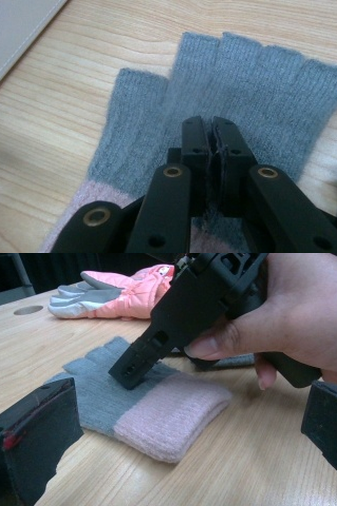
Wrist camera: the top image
If I'm looking through this camera, how far away is the knit glove located at [235, 90]? (in centimeters) Leave out the unit.
Answer: 10.3
depth from camera for the surface at [196, 233]
(in centimeters) Leave out the unit.
Answer: 8.2
Looking at this photo, would you say the surface at [285, 122] is nearer to the camera than the surface at [32, 194]? Reply YES or NO.
Answer: YES
Which one is more in the foreground, the surface at [25, 40] or the surface at [283, 163]?
Answer: surface at [283, 163]
How much depth separates the surface at [224, 66] from the surface at [150, 10]? (in centimeters) Leave out the unit.
Answer: 5.5
Work out how far the surface at [32, 194] is from the knit glove located at [235, 90]. (in centimeters) Leave out the unit.
Answer: 11.6
